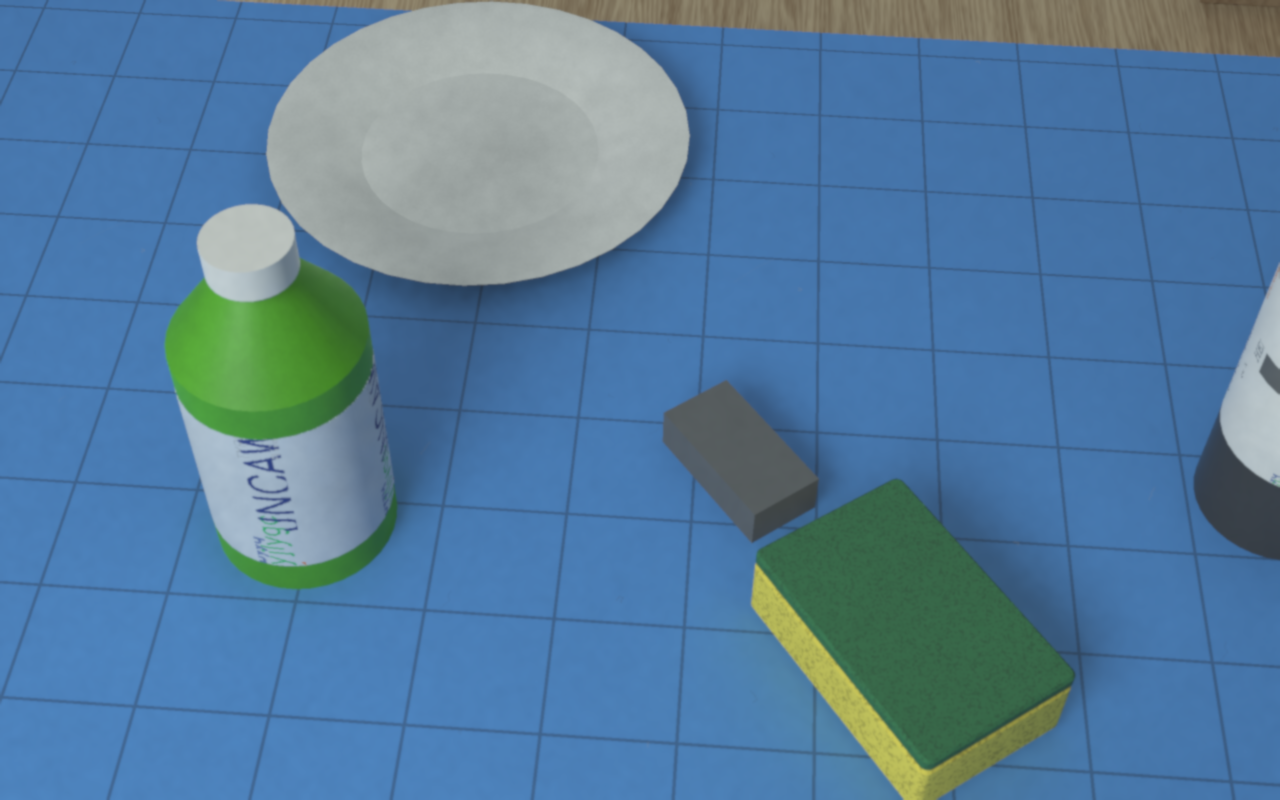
Q1. Camera-to-plate at pixel (x=477, y=143) range?
(A) 79.2 centimetres (B) 50.7 centimetres
A1. A

Q2. Could you check which is nearer to the camera, the bottle at pixel (x=282, y=406) or point (x=573, y=29)?
(A) the bottle at pixel (x=282, y=406) (B) point (x=573, y=29)
A2. A

Q3. distance camera the block at pixel (x=739, y=460)
(A) 41.3 centimetres (B) 105.9 centimetres (C) 169.8 centimetres (D) 66.1 centimetres
A3. D

Q4. How far is point (x=382, y=376) away from the bottle at pixel (x=282, y=406)?
(A) 14.3 centimetres (B) 78.6 centimetres (C) 25.3 centimetres (D) 44.6 centimetres
A4. A

